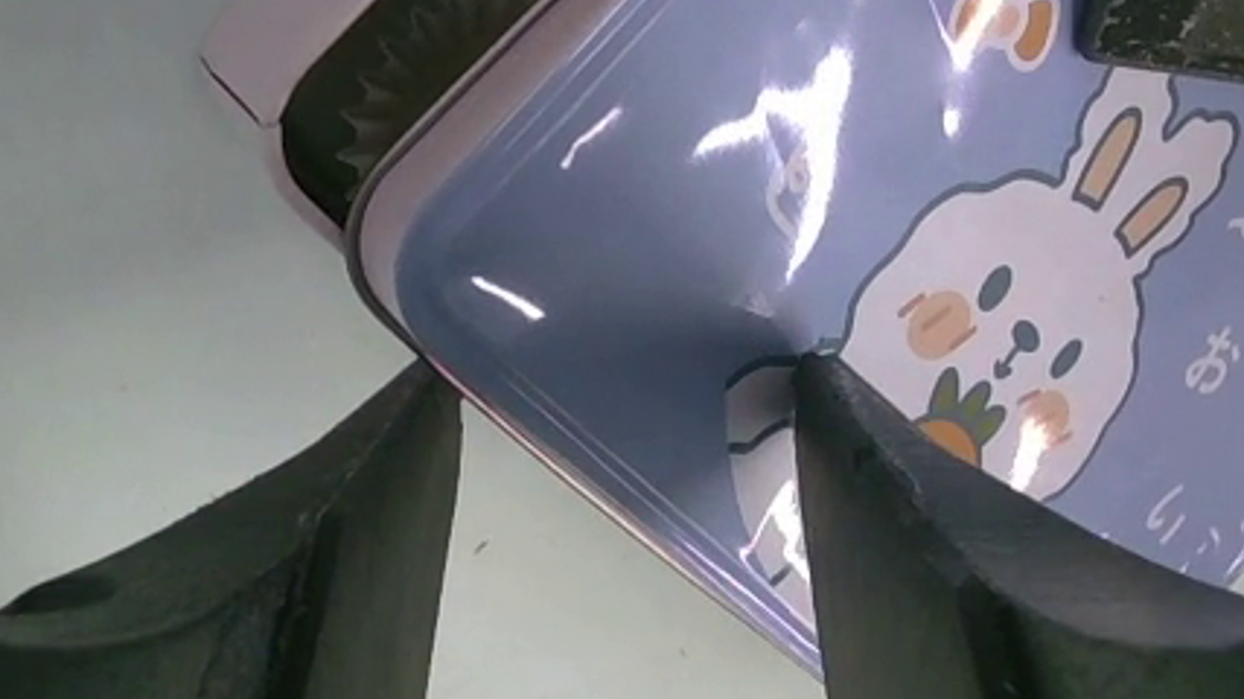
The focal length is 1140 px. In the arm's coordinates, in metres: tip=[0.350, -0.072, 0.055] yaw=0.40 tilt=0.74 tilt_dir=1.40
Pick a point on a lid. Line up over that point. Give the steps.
Lid: pixel (805, 120)
Going straight down, the gripper lands at: (622, 380)
Offset right in the image ≈ 0.018 m
Offset up in the image ≈ 0.035 m
Image right, in the arm's axes = (cos(yaw), sin(yaw)) = (cos(0.40), sin(0.40)) = (0.921, 0.389)
Image up, in the arm's axes = (-sin(yaw), cos(yaw)) = (-0.389, 0.921)
Move = offset right · image right + offset up · image up = 0.018 · (0.921, 0.389) + 0.035 · (-0.389, 0.921) = (0.003, 0.039) m
Target = tip + move = (0.350, -0.072) + (0.003, 0.039) = (0.353, -0.033) m
Length of the move = √(0.003² + 0.039²) = 0.039 m
Lined up to begin with (within 0.02 m)? 0.039 ≥ 0.02, so no
